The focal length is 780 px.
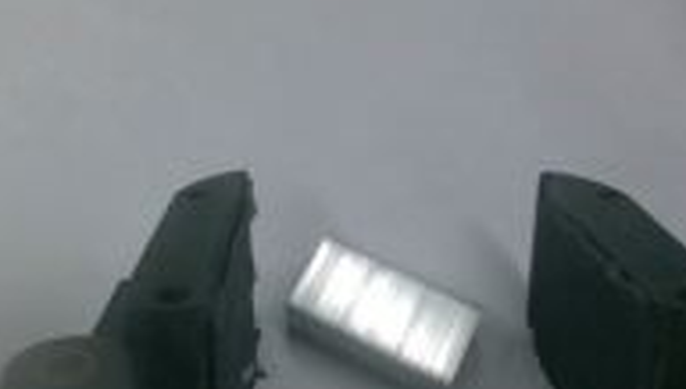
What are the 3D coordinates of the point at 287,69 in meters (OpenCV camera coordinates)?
(-0.010, -0.022, 0.135)

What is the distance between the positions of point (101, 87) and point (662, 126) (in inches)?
3.74

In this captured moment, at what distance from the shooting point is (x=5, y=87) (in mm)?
131

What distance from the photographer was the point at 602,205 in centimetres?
8.5

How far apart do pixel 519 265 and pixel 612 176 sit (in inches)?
0.91

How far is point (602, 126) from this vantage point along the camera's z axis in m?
0.130

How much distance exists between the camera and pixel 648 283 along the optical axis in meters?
0.070

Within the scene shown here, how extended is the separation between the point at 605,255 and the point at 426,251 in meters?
0.043

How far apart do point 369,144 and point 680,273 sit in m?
0.064

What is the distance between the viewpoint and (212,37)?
138 mm

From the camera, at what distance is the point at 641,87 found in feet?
0.442

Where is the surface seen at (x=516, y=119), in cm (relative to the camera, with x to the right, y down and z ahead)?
(2.9, -1.3, 13.0)

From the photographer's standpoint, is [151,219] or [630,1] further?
[630,1]

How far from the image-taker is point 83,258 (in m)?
0.115

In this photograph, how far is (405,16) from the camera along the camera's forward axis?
0.142 metres

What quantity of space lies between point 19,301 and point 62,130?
0.031 m

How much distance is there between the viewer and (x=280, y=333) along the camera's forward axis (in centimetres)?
11.0

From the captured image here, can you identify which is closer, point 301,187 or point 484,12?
point 301,187

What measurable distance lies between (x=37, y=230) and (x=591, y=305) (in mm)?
82

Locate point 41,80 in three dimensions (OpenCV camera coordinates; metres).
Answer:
(-0.052, -0.020, 0.133)
